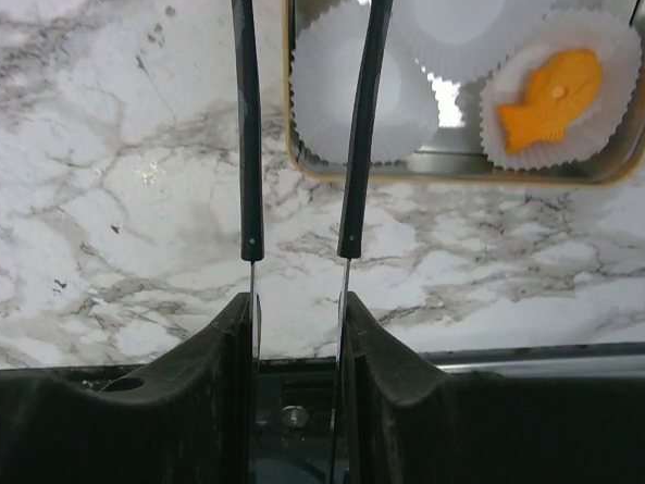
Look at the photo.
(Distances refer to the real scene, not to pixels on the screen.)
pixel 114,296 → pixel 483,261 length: 29.3 centimeters.
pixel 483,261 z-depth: 31.8 centimeters.
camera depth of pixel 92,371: 39.3 centimeters.
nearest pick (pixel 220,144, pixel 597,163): Pixel 597,163.
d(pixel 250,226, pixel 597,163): 21.6 centimeters.
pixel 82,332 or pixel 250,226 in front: Pixel 250,226.
